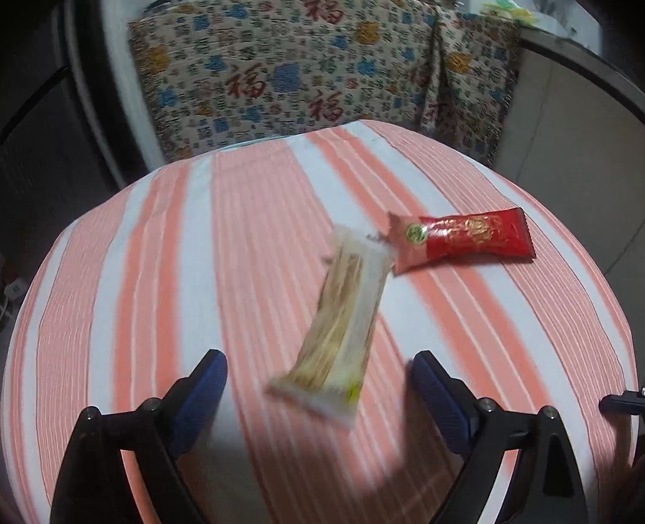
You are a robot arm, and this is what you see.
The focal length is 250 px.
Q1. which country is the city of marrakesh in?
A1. marrakesh is in morocco.

Q2. Which object has the greater depth, the surface at (115, 186) or the striped table at (167, 251)?
A2. The surface at (115, 186)

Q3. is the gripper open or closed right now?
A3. it's open

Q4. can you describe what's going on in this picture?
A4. a round surface covered in pink and white striped cloth has a clear packet and a small red wrapped item lying on it. black gripper fingers reach in from the bottom, and behind the surface there's a patterned cloth with red chinese characters.

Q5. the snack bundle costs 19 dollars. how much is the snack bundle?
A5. the snack bundle costs 19 dollars.

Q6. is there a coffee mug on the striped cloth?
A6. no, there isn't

